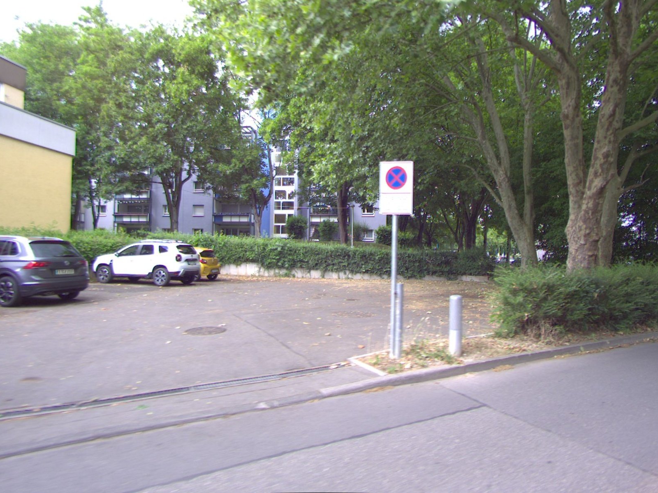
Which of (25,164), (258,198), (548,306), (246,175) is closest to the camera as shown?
(548,306)

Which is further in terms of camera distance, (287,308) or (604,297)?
(287,308)

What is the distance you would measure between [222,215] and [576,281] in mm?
42734

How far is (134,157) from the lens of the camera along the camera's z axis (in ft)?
83.3

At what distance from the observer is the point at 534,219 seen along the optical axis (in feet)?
62.7

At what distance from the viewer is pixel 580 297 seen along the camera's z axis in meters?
6.72

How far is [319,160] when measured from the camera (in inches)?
704

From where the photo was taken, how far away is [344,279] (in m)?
18.4

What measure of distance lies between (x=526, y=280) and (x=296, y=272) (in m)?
16.1

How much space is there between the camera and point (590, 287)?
6703mm

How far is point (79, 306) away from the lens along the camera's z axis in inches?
370

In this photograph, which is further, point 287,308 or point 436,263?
point 436,263

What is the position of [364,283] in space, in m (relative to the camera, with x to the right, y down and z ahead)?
(1.43, 1.45, 16.32)

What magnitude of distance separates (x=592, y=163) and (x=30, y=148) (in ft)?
69.5

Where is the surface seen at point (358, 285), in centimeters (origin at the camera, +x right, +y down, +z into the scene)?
(114, 145, 1548)

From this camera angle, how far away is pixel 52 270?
9503 mm

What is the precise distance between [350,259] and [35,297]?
1358cm

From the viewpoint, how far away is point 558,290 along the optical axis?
653 centimetres

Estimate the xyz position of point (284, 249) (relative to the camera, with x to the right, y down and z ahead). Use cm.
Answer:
(-237, 17, 2159)

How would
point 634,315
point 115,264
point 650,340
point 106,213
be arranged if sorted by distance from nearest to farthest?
point 650,340 → point 634,315 → point 115,264 → point 106,213

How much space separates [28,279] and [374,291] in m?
9.26

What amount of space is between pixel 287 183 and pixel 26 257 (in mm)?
37935

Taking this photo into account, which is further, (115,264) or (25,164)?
(25,164)
